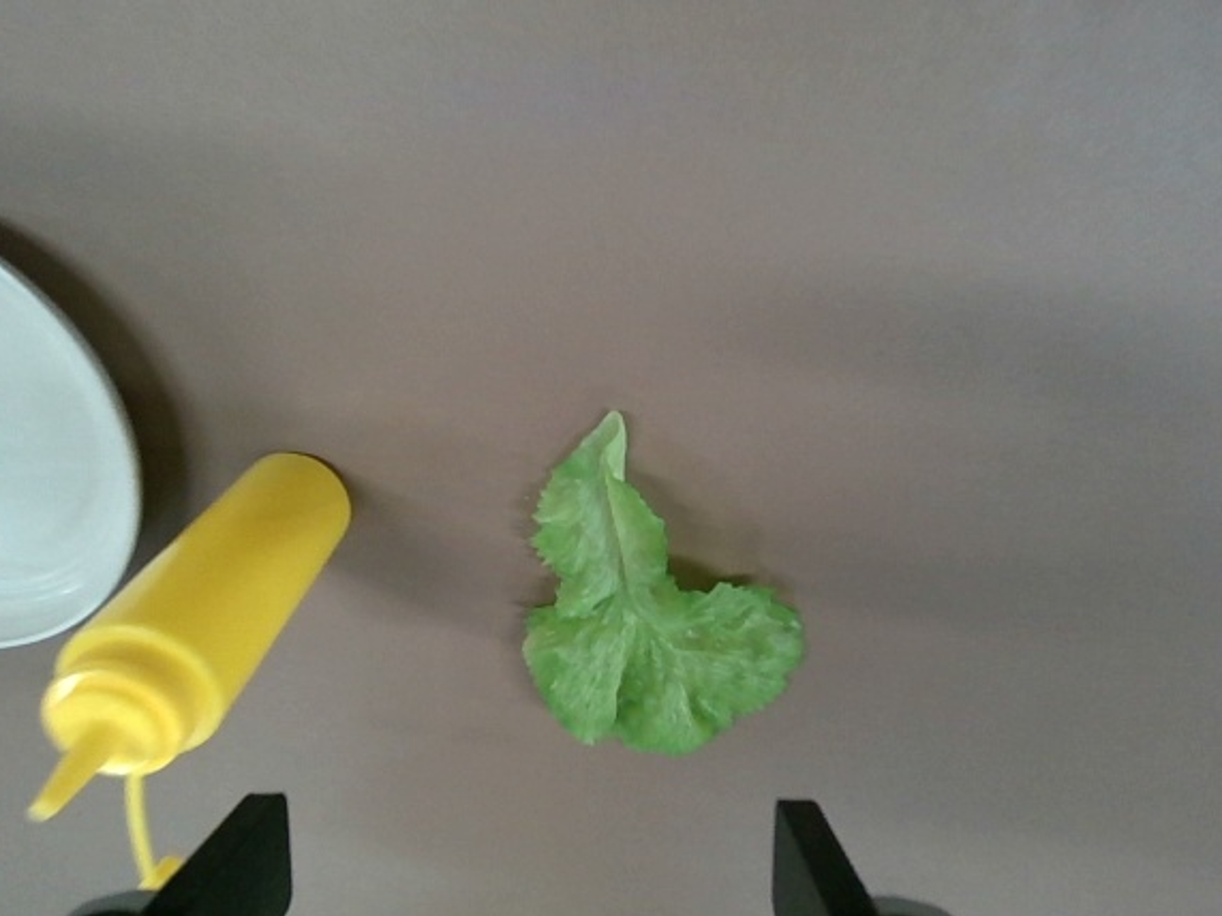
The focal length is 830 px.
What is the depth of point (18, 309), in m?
0.32
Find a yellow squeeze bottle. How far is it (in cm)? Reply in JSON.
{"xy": [153, 673], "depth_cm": 22.7}
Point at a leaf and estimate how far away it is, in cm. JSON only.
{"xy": [653, 664], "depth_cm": 37.2}
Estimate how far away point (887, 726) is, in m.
0.40
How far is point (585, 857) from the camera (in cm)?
45.3
